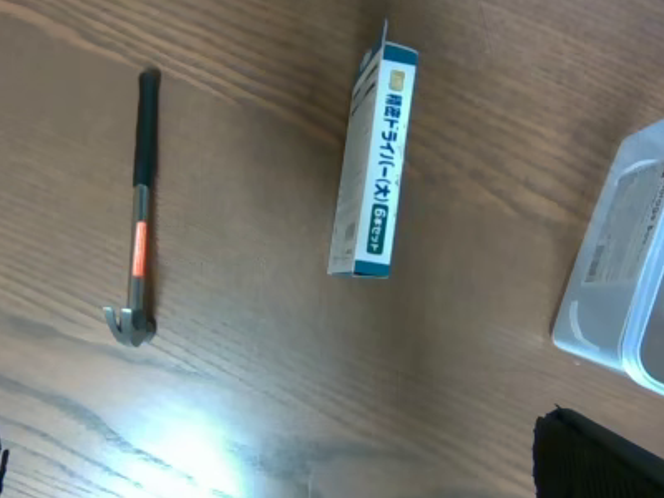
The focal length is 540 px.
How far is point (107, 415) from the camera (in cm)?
36.2
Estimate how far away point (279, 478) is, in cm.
36.2
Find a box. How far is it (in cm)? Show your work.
Pixel: (382, 95)
Endpoints: (357, 276), (390, 44)
Apparent size = sqrt((390 - 357)^2 + (276 - 44)^2) = 234 px
Physical size ≈ 13.3 cm
Distance = focal length * physical size / apparent size = 540 * 13.3 / 234 = 30.7 cm
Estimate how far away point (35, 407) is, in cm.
36.1
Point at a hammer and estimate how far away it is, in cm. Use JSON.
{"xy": [130, 327], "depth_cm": 32.3}
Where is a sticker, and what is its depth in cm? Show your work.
Pixel: (643, 186)
Endpoints: (610, 280), (651, 164)
Apparent size = sqrt((651 - 610)^2 + (280 - 164)^2) = 123 px
Physical size ≈ 7.9 cm
Distance = focal length * physical size / apparent size = 540 * 7.9 / 123 = 34.7 cm
